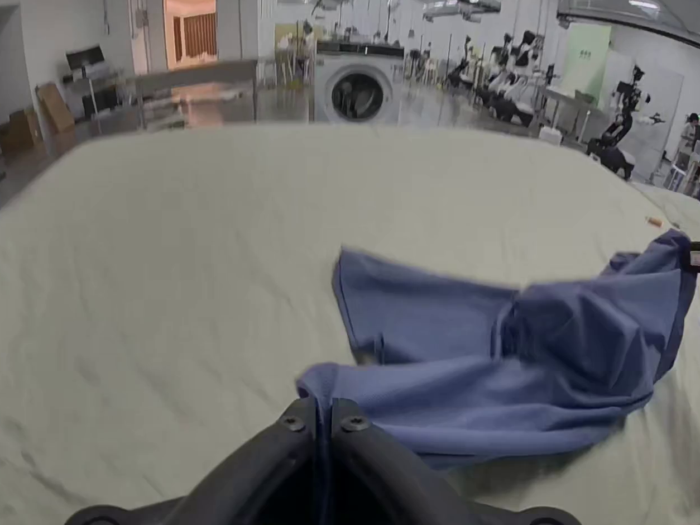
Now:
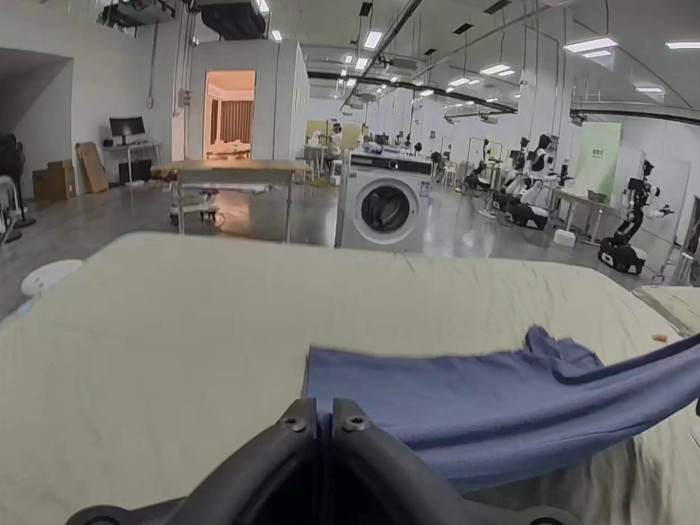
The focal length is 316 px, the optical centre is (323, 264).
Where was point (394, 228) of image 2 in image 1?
[369, 116]
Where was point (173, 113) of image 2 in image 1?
[132, 35]
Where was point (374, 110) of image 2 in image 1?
[349, 11]
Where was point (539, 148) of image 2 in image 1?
[523, 44]
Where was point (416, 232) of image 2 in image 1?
[391, 117]
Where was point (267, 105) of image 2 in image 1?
[231, 12]
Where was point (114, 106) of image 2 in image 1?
[69, 42]
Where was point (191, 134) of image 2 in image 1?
[154, 53]
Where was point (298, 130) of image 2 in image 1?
[266, 35]
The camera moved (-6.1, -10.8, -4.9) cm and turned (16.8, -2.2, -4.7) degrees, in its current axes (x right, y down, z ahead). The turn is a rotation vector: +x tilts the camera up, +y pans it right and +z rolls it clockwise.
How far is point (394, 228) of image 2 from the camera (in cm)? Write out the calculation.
Match in image 1: (369, 116)
Lens distortion: too large to triangulate
Depth by eye ≈ 231.1 cm
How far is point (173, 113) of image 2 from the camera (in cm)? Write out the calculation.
Match in image 1: (132, 35)
Lens distortion: too large to triangulate
Depth by eye ≈ 555.8 cm
